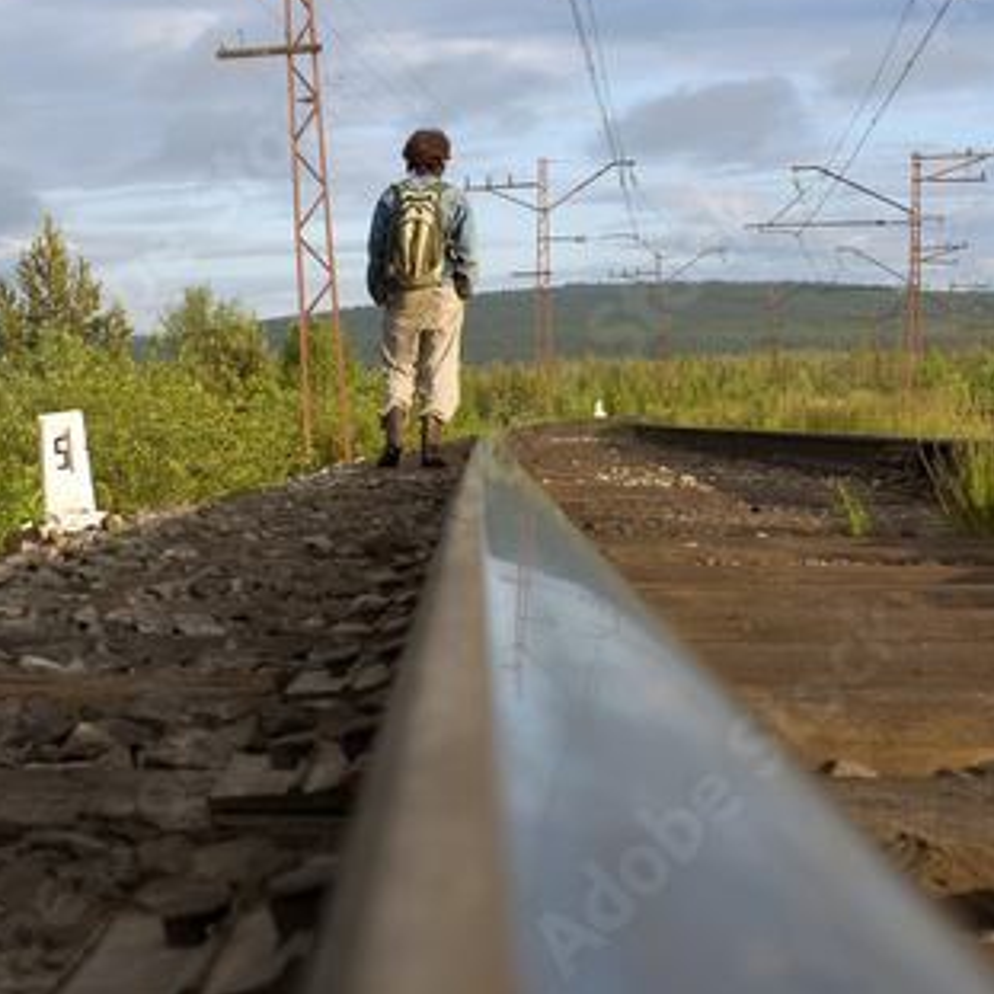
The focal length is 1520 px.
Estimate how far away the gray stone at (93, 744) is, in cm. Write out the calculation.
Edges: (62, 743), (120, 746)
Actual size ~ 7.7 cm
Apparent size = sqrt((120 - 62)**2 + (746 - 743)**2) = 58 px
Distance = focal length * actual size / apparent size = 1520 * 7.7 / 58 = 201.8 cm
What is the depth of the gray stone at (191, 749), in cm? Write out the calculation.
Edges: (141, 751), (232, 751)
Actual size ~ 11.7 cm
Apparent size = 232 - 141 = 91 px
Distance = focal length * actual size / apparent size = 1520 * 11.7 / 91 = 195.4 cm
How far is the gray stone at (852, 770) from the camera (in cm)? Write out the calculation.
Edges: (819, 771), (877, 771)
Actual size ~ 7.8 cm
Apparent size = 877 - 819 = 58 px
Distance = focal length * actual size / apparent size = 1520 * 7.8 / 58 = 204.4 cm
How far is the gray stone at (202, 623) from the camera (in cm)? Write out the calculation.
Edges: (174, 625), (225, 628)
Actual size ~ 10.8 cm
Apparent size = sqrt((225 - 174)**2 + (628 - 625)**2) = 51 px
Distance = focal length * actual size / apparent size = 1520 * 10.8 / 51 = 321.9 cm
